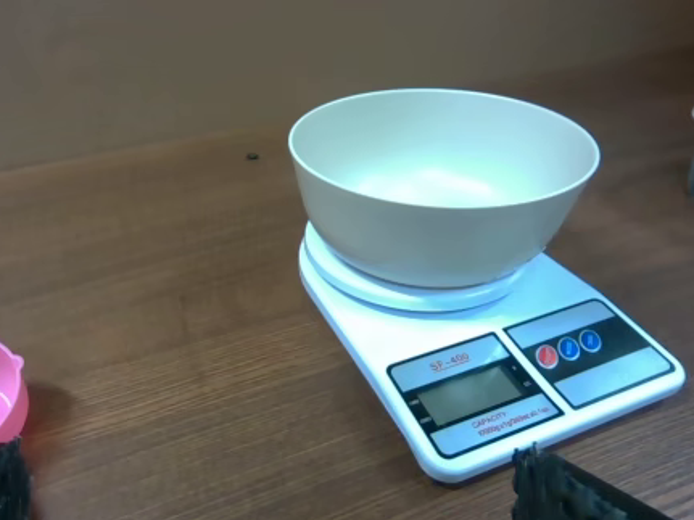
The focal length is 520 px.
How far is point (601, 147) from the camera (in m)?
0.509
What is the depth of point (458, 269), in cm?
26.2
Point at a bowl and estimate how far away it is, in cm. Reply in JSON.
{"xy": [445, 174], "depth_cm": 36.9}
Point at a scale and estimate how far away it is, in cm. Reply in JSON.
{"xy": [504, 363], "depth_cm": 26.9}
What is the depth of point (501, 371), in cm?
26.6
